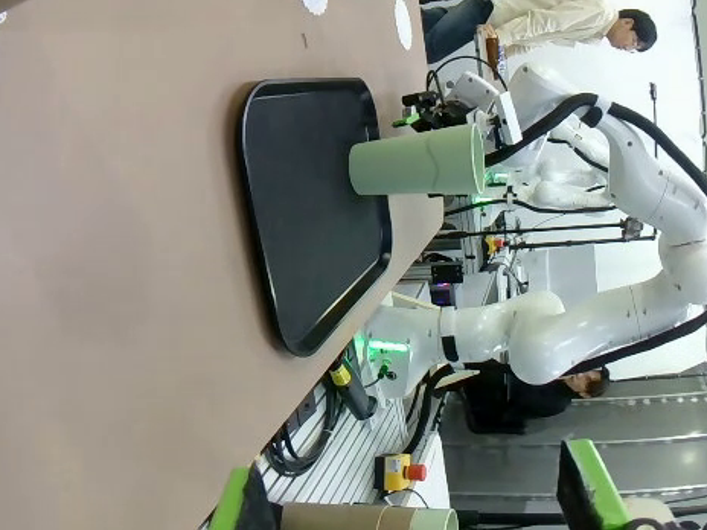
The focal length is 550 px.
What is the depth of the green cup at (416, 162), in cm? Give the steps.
True size ≈ 6.9 cm
Opposite edges: (416, 134), (416, 192)
Size in the image = 192 - 134 = 58 px
Distance from the camera = focal length × true size / size in the image = 550 × 6.9 / 58 = 65.4 cm
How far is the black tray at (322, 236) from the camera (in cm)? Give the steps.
True size ≈ 26.4 cm
Opposite edges: (300, 81), (333, 330)
Size in the image = √((333 - 300)² + (330 - 81)²) = 251 px
Distance from the camera = focal length × true size / size in the image = 550 × 26.4 / 251 = 57.8 cm
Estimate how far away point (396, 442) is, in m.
1.25
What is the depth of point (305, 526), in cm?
71.1
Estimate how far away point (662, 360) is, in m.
3.51
